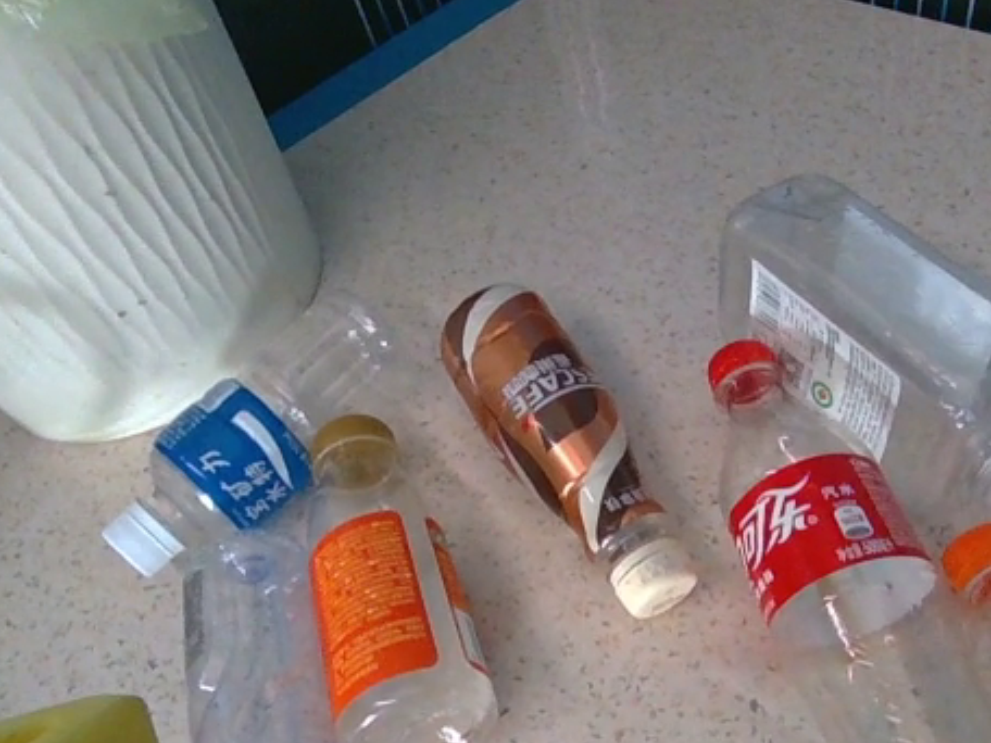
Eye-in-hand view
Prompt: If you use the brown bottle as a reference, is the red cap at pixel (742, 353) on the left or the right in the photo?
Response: right

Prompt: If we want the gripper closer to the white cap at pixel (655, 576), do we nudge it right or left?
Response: right

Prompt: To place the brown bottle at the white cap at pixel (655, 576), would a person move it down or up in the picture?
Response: down

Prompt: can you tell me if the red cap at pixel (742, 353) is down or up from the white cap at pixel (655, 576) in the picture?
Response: up

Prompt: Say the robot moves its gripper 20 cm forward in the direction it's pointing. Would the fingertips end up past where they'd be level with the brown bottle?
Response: nope

